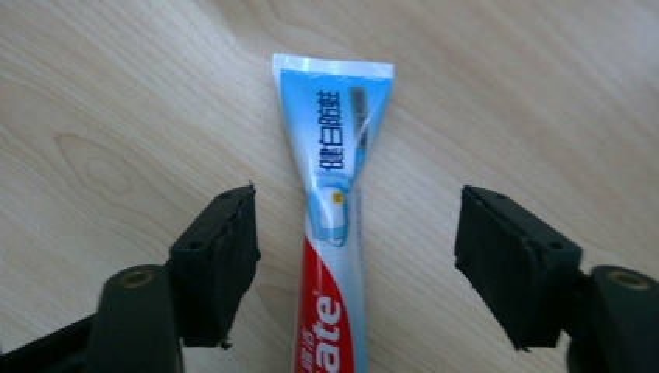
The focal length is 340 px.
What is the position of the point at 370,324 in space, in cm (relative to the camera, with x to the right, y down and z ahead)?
(2.2, 7.2, 17.5)

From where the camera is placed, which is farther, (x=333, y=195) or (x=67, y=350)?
(x=333, y=195)

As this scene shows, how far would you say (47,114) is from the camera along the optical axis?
0.167m

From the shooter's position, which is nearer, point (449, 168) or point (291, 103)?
point (291, 103)

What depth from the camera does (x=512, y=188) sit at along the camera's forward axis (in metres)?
0.185

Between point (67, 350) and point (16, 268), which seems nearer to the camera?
point (67, 350)

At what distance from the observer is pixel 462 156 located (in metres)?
0.184

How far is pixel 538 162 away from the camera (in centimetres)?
18.7

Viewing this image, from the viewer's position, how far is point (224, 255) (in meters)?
0.073

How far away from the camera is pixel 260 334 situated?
170 millimetres

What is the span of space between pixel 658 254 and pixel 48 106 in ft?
1.097

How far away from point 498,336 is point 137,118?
22.1 centimetres

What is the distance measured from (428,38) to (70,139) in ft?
0.637

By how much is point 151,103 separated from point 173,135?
20mm

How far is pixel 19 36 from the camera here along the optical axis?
0.169 m

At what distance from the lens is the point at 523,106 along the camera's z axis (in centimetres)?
18.8

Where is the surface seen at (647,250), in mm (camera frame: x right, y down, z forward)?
(179, 36, 188)

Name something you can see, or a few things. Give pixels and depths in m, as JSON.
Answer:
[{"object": "toothpaste tube", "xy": [334, 226], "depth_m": 0.137}]
